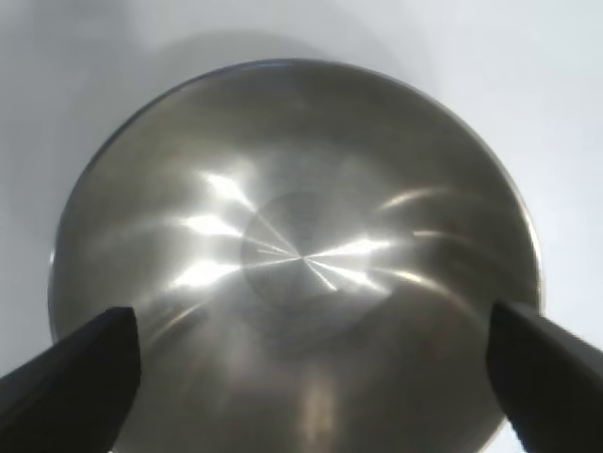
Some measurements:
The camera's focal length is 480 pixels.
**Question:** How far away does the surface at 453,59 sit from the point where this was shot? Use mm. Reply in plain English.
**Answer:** The depth of the surface at 453,59 is 291 mm.

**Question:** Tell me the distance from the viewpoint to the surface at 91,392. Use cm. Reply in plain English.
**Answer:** The z-distance from the camera to the surface at 91,392 is 9.8 cm.

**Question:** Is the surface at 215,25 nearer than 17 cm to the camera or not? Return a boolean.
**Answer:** False

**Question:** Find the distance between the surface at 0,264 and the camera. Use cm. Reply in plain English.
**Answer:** The distance from the camera to the surface at 0,264 is 28.5 cm.

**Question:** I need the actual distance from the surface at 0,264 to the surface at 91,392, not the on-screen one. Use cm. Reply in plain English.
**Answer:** The real-world distance between the surface at 0,264 and the surface at 91,392 is approximately 23.0 cm.

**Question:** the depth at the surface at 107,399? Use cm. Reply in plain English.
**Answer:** The distance between the lens and the surface at 107,399 is 10.5 cm.

